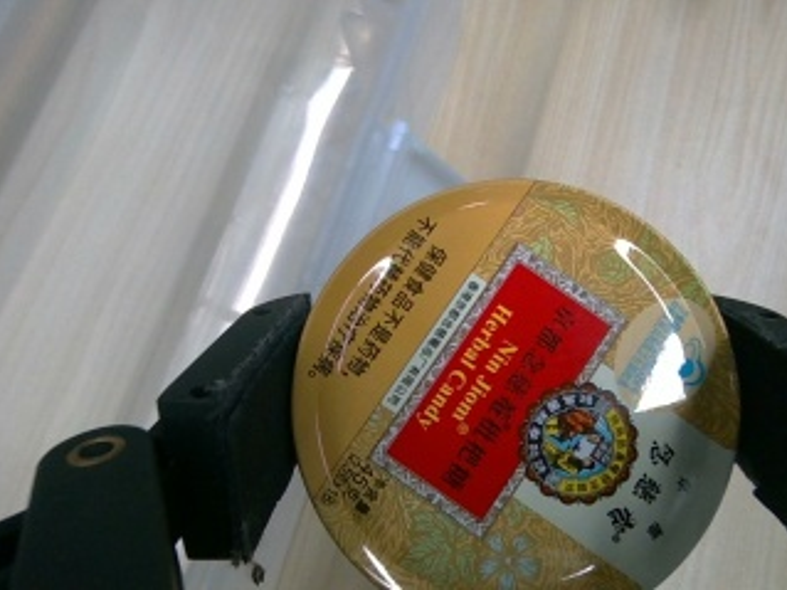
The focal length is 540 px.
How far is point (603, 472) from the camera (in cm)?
7.8
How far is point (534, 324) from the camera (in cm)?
7.9
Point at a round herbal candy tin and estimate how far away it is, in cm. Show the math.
Pixel: (514, 408)
Edges: (294, 383), (736, 383)
Size in pixels = 736 − 294 = 442 px
Physical size ≈ 6.7 cm
Distance = focal length × physical size / size in pixels = 540 × 6.7 / 442 = 8.2 cm
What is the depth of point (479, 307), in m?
0.079
